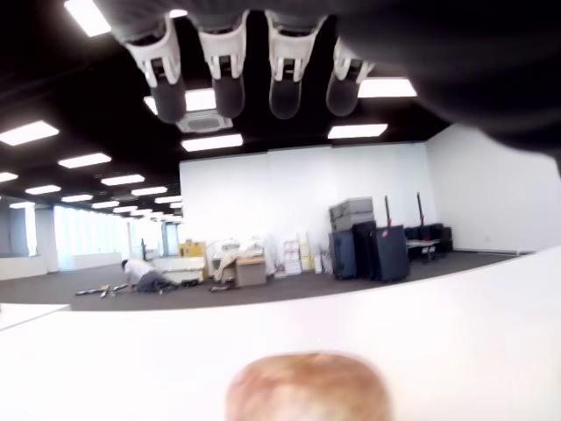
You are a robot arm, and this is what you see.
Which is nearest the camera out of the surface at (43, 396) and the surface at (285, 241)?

The surface at (43, 396), I think.

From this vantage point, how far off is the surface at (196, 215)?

It's about 515 centimeters away.

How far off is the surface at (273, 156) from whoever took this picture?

Approximately 515 centimeters.

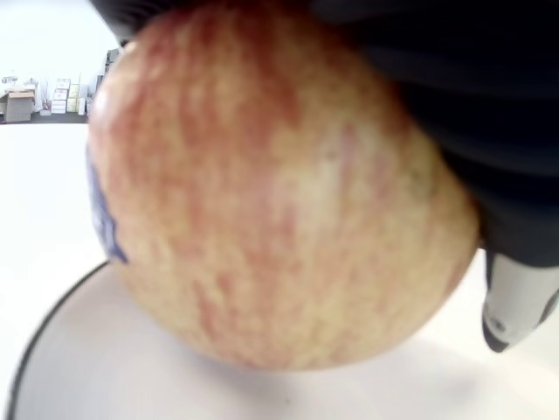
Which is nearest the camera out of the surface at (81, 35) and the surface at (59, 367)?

The surface at (59, 367), I think.

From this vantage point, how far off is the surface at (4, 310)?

It's about 10 centimeters away.

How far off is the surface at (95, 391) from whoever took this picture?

Approximately 8 centimeters.

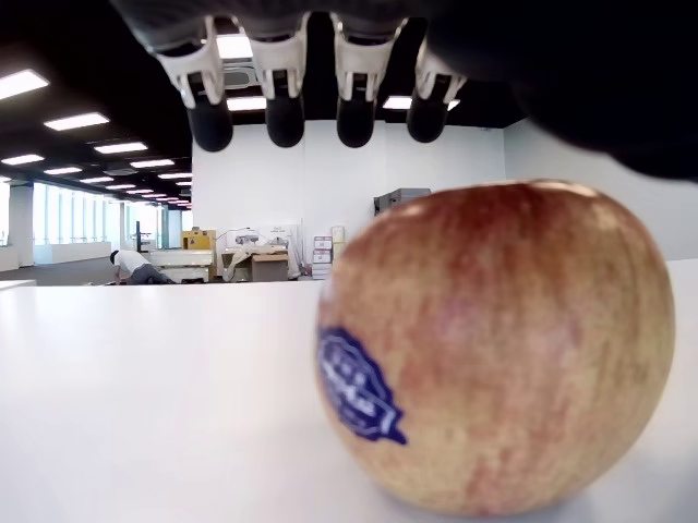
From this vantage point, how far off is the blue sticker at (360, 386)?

It's about 7 centimeters away.

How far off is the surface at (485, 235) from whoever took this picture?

Approximately 7 centimeters.

